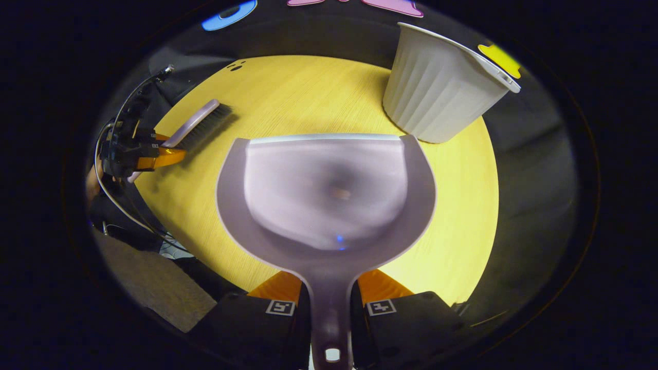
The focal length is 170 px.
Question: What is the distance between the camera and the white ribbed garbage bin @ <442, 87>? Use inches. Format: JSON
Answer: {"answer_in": 5.7}

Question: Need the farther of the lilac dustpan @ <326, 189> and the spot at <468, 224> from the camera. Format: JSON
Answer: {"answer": "spot at <468, 224>"}

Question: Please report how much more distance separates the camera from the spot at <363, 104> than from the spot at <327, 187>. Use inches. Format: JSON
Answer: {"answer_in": 6.6}

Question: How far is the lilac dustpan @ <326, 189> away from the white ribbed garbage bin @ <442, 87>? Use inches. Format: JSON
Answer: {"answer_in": 9.1}

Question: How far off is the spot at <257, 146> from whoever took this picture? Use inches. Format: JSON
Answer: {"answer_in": 6.8}

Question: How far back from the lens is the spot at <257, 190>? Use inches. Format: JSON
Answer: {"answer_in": 6.6}

